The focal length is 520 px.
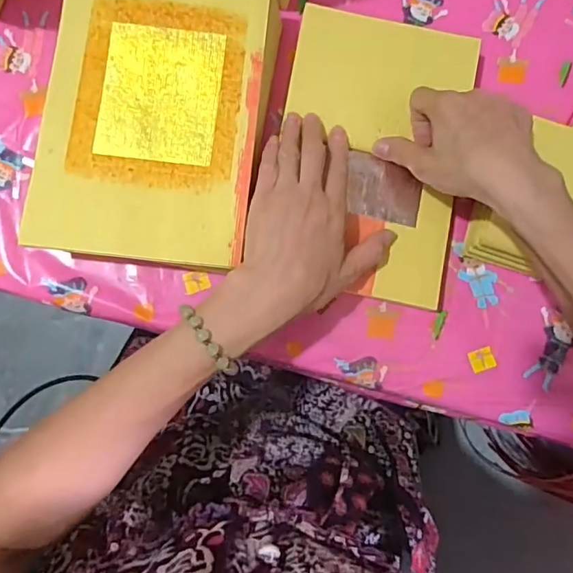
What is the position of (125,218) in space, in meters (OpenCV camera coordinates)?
(-0.120, -0.052, 0.387)

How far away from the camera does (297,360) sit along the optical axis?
0.445 meters

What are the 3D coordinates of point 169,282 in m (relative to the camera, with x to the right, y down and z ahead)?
(-0.098, -0.006, 0.442)

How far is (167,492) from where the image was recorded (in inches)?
18.34

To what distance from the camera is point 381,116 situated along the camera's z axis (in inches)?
16.62

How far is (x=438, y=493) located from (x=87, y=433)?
935mm

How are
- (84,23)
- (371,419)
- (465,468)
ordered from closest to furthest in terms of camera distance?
(84,23)
(371,419)
(465,468)

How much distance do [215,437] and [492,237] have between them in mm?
313

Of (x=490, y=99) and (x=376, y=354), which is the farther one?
(x=376, y=354)

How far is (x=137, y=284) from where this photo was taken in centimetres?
43.8

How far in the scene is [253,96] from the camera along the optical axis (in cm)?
39.6

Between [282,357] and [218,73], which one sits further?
[282,357]

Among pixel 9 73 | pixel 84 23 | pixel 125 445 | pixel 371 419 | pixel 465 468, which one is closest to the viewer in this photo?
pixel 125 445

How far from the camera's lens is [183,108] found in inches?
15.49

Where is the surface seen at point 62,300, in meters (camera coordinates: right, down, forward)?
(-0.184, 0.009, 0.435)

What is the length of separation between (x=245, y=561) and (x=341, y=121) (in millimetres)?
318

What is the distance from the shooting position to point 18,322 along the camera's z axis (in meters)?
1.167

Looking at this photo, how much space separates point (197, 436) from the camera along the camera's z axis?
0.525m

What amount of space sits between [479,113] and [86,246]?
11.83 inches

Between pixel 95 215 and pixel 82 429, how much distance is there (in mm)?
150

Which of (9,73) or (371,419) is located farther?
(371,419)

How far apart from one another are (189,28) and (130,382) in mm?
269

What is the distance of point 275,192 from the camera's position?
38.3 centimetres
